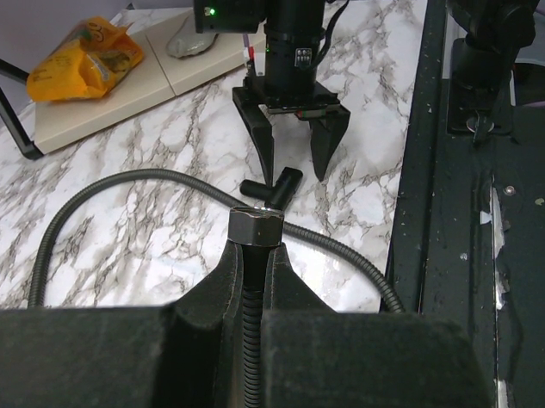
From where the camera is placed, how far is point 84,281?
0.394m

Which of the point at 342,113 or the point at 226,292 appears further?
the point at 342,113

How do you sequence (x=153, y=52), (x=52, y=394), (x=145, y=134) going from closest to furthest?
(x=52, y=394)
(x=145, y=134)
(x=153, y=52)

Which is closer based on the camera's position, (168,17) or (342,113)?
(342,113)

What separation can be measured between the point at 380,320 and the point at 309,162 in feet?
1.336

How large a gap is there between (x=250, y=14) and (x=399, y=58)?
31.6cm

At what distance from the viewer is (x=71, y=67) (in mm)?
514

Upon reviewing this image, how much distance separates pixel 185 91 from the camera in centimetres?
57.7

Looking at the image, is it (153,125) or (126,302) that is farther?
(153,125)

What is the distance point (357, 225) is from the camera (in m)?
0.368

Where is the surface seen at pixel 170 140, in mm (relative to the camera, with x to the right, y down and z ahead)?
(-155, -96, 512)

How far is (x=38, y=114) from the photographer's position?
1.903 feet

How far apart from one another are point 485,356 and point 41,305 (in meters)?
0.457

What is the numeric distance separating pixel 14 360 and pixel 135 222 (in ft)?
1.405

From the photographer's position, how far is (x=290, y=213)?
394mm

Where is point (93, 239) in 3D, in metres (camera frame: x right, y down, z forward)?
(-0.228, 0.046, 0.429)

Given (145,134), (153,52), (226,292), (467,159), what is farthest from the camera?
(153,52)

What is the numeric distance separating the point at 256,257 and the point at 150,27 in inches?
28.22

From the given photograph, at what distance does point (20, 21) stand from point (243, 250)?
2.492ft

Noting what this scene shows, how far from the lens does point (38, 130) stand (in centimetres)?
54.8

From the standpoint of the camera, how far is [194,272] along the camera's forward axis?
0.374 meters

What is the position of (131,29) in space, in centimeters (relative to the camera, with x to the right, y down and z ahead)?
(-31.7, -39.1, 75.7)

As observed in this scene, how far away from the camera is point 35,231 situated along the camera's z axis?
45.5cm
